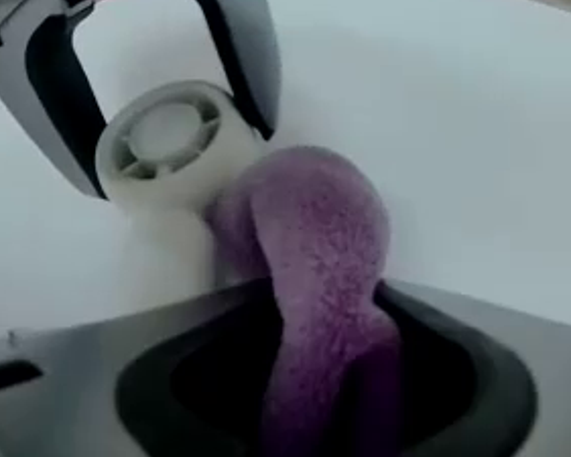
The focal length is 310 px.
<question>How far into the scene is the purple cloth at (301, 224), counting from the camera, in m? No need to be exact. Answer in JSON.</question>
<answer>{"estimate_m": 0.10}</answer>
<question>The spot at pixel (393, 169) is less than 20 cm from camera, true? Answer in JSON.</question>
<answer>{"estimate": true}</answer>
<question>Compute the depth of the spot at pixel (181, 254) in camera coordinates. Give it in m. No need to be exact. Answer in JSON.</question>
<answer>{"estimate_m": 0.12}</answer>
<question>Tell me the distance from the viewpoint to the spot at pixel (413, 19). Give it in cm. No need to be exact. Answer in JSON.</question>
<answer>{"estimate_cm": 21}</answer>
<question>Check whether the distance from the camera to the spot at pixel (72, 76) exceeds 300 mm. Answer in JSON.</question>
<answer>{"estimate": false}</answer>
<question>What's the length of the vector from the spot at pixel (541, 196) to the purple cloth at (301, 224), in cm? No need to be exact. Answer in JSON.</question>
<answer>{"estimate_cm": 12}</answer>
